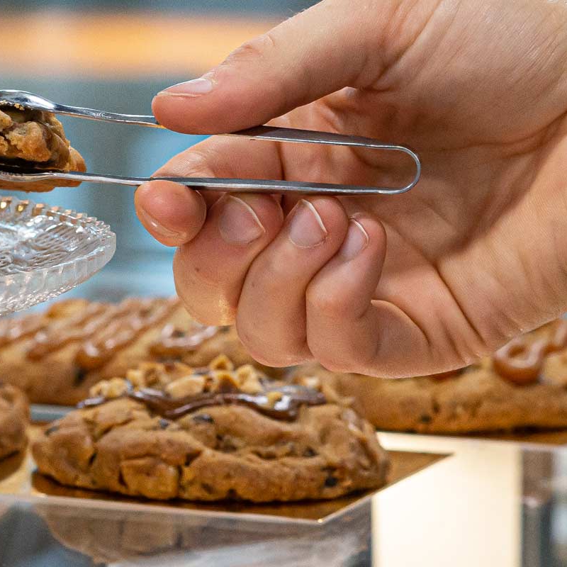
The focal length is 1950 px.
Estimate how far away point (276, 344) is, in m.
0.518
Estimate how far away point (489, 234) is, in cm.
53.2
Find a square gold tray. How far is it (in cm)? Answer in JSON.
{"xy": [24, 484], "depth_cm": 57.7}
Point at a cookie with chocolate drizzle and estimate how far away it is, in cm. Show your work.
Pixel: (213, 438)
Edge pixels: (39, 438), (379, 444)
Apparent size = √((379 - 39)² + (444 - 438)²) = 340 px
Actual size ≈ 10.0 cm
Depth = focal length · actual size / apparent size = 1950 · 10.0 / 340 = 57.4 cm
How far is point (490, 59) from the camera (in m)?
0.505
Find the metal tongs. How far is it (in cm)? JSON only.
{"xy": [195, 180], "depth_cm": 46.4}
